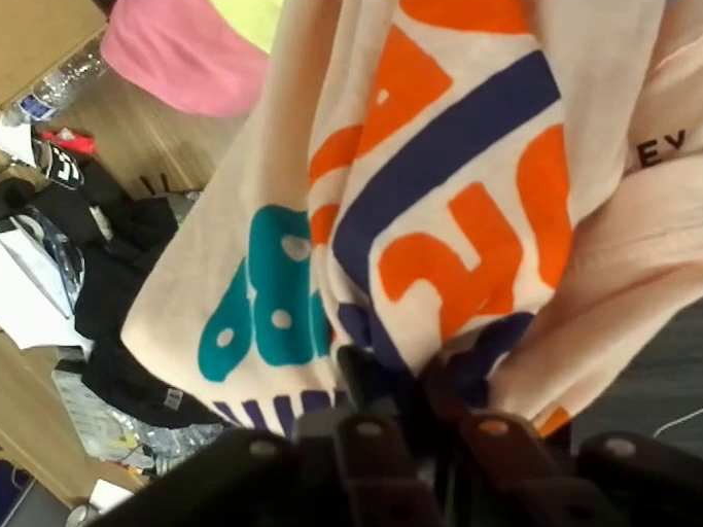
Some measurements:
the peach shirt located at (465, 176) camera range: 16.0 cm
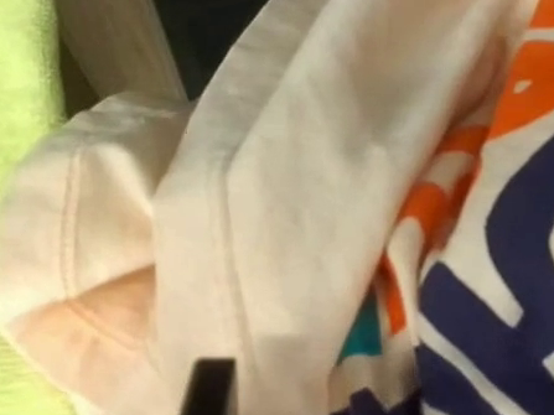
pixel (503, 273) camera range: 16.5 cm
